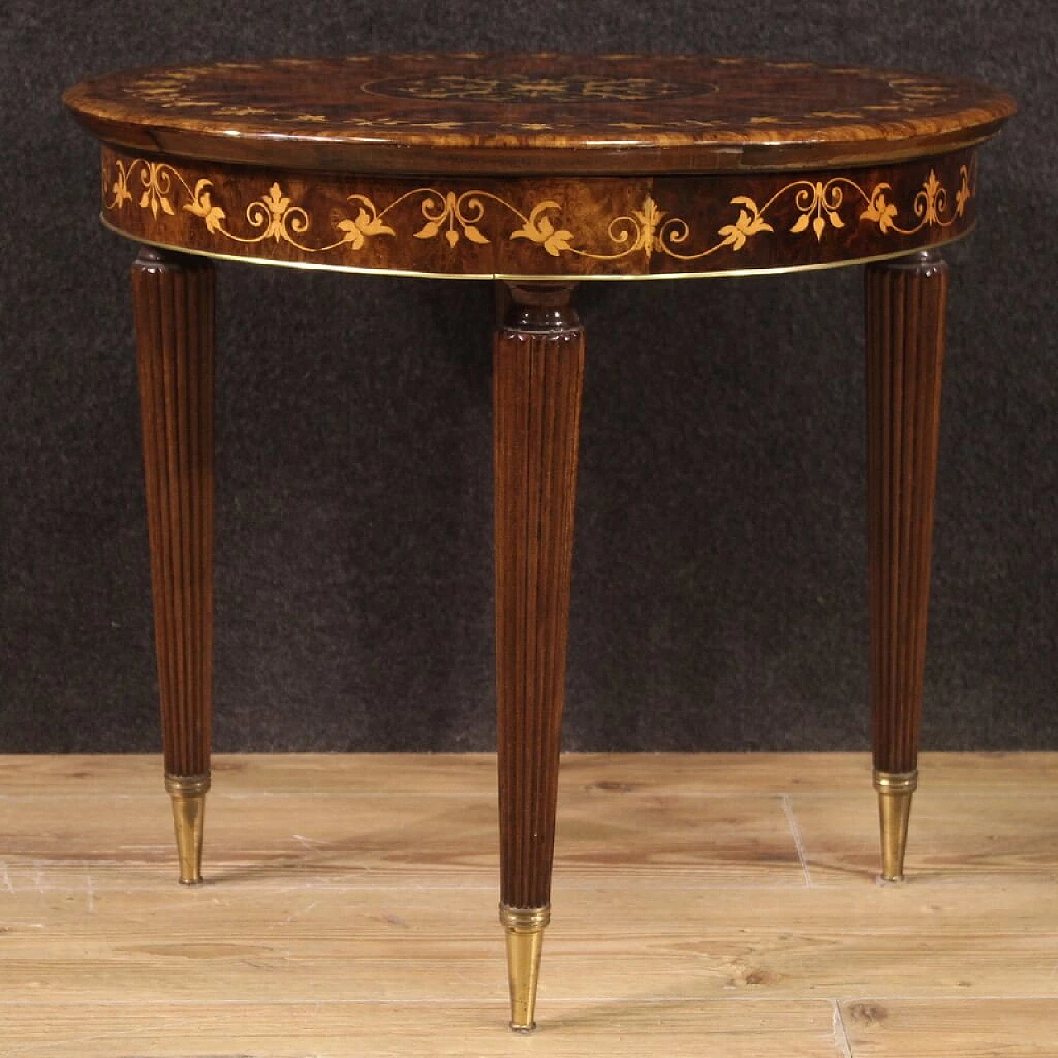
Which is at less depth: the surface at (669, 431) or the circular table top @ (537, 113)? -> The circular table top @ (537, 113).
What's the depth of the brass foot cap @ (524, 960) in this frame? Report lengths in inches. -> 80.0 inches.
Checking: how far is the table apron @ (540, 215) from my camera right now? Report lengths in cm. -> 184.2 centimeters.
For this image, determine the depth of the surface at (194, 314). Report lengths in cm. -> 212.0 centimeters.
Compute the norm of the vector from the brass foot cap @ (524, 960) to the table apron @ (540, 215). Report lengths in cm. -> 54.1 centimeters.
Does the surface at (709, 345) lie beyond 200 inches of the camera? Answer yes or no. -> No.
